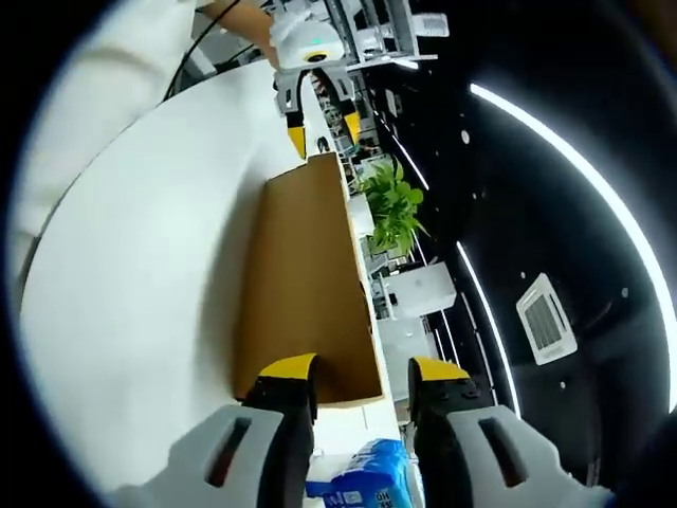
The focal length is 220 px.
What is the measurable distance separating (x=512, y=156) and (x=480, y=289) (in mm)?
2494

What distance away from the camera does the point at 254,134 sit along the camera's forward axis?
27.7 cm

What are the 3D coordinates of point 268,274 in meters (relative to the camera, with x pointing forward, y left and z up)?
(0.191, 0.080, -0.015)

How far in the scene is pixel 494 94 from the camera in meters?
1.536

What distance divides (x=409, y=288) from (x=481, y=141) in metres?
3.722

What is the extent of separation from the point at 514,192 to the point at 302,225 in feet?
9.436

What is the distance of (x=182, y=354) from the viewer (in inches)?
3.91

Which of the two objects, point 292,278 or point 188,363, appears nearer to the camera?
point 188,363

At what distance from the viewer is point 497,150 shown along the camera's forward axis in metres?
2.164

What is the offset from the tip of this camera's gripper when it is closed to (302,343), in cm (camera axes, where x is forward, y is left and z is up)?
(1.4, 4.8, -0.3)

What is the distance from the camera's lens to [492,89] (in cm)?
160.6

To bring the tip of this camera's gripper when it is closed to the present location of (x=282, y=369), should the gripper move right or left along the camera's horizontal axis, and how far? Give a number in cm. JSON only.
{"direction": "left", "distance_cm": 4.5}

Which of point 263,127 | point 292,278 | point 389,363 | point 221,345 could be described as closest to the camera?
point 221,345

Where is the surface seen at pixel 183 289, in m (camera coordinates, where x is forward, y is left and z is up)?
(0.118, 0.119, -0.022)

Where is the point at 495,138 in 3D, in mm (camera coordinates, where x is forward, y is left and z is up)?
(2090, -1745, 1505)

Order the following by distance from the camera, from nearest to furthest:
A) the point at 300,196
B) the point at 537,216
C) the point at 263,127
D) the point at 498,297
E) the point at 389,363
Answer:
the point at 300,196, the point at 263,127, the point at 389,363, the point at 537,216, the point at 498,297

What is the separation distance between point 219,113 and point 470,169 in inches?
142.35

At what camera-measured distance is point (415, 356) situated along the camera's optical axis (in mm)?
1110

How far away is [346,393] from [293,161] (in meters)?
0.463

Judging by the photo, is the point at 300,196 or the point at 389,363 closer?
the point at 300,196

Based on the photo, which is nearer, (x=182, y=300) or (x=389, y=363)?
(x=182, y=300)

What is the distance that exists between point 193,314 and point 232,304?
0.048 metres

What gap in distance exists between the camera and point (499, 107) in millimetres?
1573

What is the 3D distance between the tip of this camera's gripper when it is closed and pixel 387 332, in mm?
1118

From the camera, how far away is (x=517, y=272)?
2451 millimetres

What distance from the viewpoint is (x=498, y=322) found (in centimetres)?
315.4

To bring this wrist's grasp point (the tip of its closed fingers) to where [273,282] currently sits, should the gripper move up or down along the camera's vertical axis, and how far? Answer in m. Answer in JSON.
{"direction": "up", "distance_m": 0.035}
